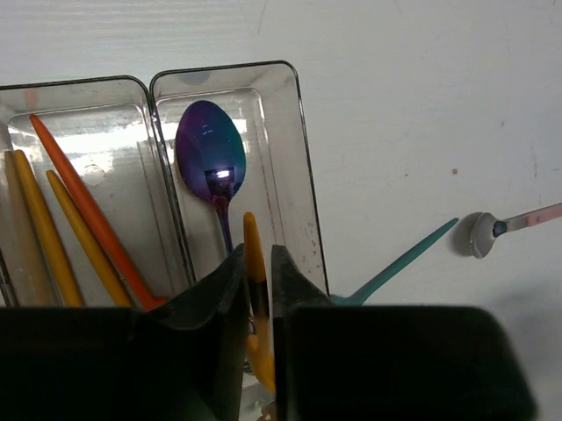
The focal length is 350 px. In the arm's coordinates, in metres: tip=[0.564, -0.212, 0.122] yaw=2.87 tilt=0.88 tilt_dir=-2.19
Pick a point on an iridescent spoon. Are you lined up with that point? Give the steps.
Iridescent spoon: at (209, 148)
Spot straight below the gripper: (213, 228)
Offset right in the picture ≈ -0.008 m
Offset up in the picture ≈ 0.052 m
Picture right, in the arm's axes = (cos(yaw), sin(yaw)) = (cos(2.87), sin(2.87)) = (-0.963, 0.268)
Picture up, in the arm's axes = (-sin(yaw), cos(yaw)) = (-0.268, -0.963)
Move = offset right × picture right + offset up × picture up = -0.008 × (-0.963, 0.268) + 0.052 × (-0.268, -0.963) = (-0.006, -0.052) m
Target = tip + move = (0.564, -0.212) + (-0.006, -0.052) = (0.558, -0.264) m
Distance to move = √((-0.006)² + (-0.052)²) = 0.052 m
Lined up (within 0.02 m)? 0.052 ≥ 0.02, so no
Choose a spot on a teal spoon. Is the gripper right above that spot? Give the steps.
Teal spoon: at (357, 298)
Spot straight below the gripper: (213, 228)
Offset right in the picture ≈ 0.118 m
Offset up in the picture ≈ -0.064 m
Picture right, in the arm's axes = (cos(yaw), sin(yaw)) = (cos(2.87), sin(2.87)) = (-0.963, 0.268)
Picture up, in the arm's axes = (-sin(yaw), cos(yaw)) = (-0.268, -0.963)
Move = offset right × picture right + offset up × picture up = 0.118 × (-0.963, 0.268) + (-0.064) × (-0.268, -0.963) = (-0.096, 0.093) m
Target = tip + move = (0.564, -0.212) + (-0.096, 0.093) = (0.468, -0.119) m
Distance to move = √((-0.096)² + 0.093²) = 0.134 m
Lined up (within 0.02 m)? 0.134 ≥ 0.02, so no
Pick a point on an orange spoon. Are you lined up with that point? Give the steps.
Orange spoon: at (90, 210)
Spot straight below the gripper: (213, 228)
Offset right in the picture ≈ -0.077 m
Offset up in the picture ≈ 0.014 m
Picture right, in the arm's axes = (cos(yaw), sin(yaw)) = (cos(2.87), sin(2.87)) = (-0.963, 0.268)
Picture up, in the arm's axes = (-sin(yaw), cos(yaw)) = (-0.268, -0.963)
Move = offset right × picture right + offset up × picture up = -0.077 × (-0.963, 0.268) + 0.014 × (-0.268, -0.963) = (0.070, -0.034) m
Target = tip + move = (0.564, -0.212) + (0.070, -0.034) = (0.634, -0.246) m
Distance to move = √(0.070² + (-0.034)²) = 0.078 m
Lined up (within 0.02 m)? 0.078 ≥ 0.02, so no
